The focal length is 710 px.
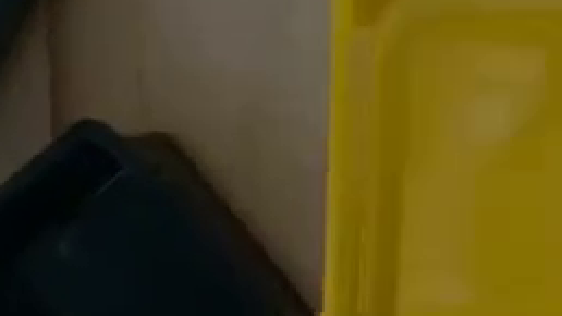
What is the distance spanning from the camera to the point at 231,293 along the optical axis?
25.1cm

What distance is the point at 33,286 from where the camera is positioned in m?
0.270

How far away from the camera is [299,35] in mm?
222

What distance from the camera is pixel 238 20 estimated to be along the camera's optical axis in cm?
22.6

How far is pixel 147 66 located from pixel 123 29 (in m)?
0.013

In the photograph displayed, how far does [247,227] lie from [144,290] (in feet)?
0.153

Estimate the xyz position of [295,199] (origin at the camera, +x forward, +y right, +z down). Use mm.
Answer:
(238, 5, 14)

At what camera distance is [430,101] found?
0.163m

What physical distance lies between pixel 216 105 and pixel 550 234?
0.112 metres

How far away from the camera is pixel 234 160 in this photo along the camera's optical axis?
0.239 meters

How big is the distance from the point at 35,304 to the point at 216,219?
3.47 inches

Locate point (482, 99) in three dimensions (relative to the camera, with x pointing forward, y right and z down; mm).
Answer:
(166, 48, -14)

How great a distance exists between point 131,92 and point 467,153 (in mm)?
118

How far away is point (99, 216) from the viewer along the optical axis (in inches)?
9.98

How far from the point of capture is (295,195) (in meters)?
0.237

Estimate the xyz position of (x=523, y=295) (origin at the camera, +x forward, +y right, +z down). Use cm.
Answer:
(18.4, 6.6, 3.7)

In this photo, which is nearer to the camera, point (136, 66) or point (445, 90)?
point (445, 90)

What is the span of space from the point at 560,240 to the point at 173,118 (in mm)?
129

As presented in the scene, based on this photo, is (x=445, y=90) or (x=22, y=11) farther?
(x=22, y=11)

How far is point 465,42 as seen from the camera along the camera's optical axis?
159 millimetres

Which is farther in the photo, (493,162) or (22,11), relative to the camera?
(22,11)
